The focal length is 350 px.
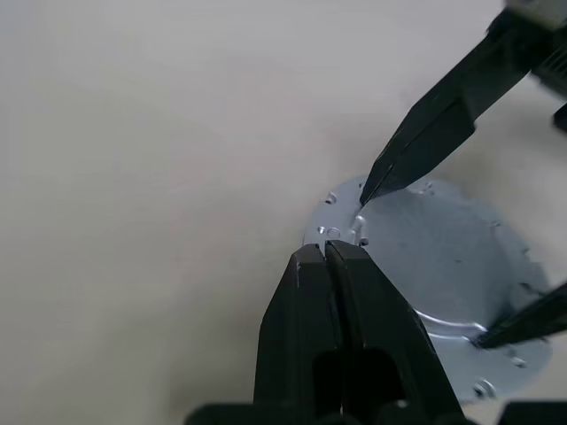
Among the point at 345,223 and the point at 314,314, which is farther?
the point at 345,223

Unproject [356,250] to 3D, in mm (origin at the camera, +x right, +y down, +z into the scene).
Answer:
(17, 9, 85)

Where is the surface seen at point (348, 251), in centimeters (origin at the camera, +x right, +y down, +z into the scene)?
(1.5, 0.9, 8.4)

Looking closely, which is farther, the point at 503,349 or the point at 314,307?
the point at 503,349

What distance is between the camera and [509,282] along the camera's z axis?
0.125m

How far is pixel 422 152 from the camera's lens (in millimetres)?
131

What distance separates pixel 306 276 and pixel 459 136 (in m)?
0.094

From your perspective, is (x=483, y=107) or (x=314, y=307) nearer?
(x=314, y=307)

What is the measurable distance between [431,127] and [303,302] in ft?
0.284

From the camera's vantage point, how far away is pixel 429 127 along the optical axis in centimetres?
12.1

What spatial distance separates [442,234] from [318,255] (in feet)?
0.248

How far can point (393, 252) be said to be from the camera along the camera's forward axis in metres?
0.132

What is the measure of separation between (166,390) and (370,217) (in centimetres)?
8.9

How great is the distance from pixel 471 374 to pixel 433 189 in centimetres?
6.9

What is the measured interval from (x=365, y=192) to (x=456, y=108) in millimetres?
42

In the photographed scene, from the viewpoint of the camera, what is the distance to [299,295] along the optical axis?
0.069 meters

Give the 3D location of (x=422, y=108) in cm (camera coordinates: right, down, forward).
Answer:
(4.8, -3.7, 12.1)

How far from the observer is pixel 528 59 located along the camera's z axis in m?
0.114

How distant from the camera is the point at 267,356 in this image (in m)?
0.061

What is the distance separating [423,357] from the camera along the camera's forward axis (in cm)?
6.0

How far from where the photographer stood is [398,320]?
0.065 meters
